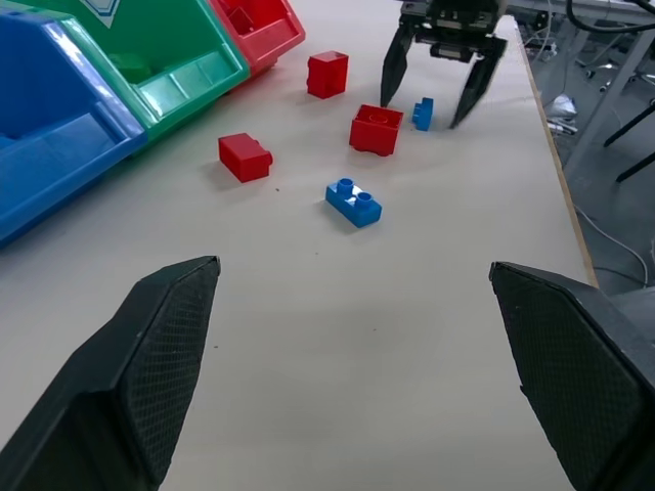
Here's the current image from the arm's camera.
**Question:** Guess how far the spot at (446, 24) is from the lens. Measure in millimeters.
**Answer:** 301 millimeters from the camera.

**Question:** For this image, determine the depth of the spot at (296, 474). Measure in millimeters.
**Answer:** Roughly 114 millimeters.

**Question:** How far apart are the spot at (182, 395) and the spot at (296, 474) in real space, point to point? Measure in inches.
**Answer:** It comes to 2.2 inches.

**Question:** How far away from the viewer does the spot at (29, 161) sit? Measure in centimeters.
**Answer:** It's about 15.6 centimeters away.

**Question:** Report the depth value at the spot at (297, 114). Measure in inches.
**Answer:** I'd say 12.1 inches.

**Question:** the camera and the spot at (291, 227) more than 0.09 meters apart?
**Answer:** yes

